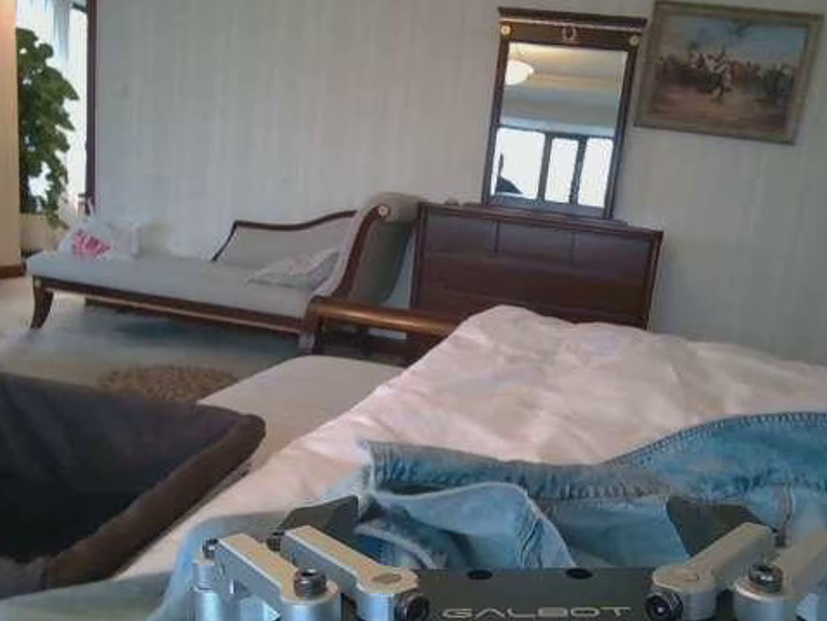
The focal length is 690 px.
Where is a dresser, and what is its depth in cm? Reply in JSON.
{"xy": [481, 256], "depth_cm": 328.5}
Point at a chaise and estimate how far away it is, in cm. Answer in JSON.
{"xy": [185, 288], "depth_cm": 327.9}
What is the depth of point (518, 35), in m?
3.484
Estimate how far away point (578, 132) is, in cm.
354.8
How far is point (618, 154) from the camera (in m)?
3.526
